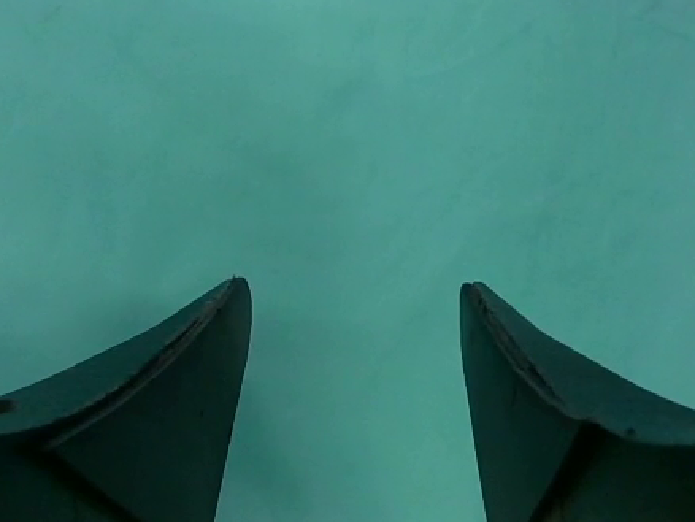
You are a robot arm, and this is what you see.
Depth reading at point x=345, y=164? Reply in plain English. Point x=345, y=164 sits about 251 millimeters away.
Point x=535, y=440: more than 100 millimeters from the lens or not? No
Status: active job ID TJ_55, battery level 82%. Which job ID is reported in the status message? TJ_55
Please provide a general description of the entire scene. The view shows a smooth teal-green expanse with faint variations in shade. Two dark gripper fingers extend from the lower left and lower right, with an open gap between them. Nothing is held between the fingers.
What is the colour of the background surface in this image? The background surface is teal-green.
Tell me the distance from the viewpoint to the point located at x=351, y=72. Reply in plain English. Approximately 252 millimeters.
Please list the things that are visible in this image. Two gripper fingers and a plain surface.
